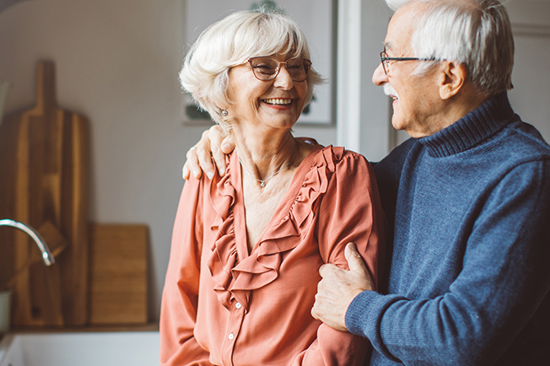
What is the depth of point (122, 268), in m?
2.08
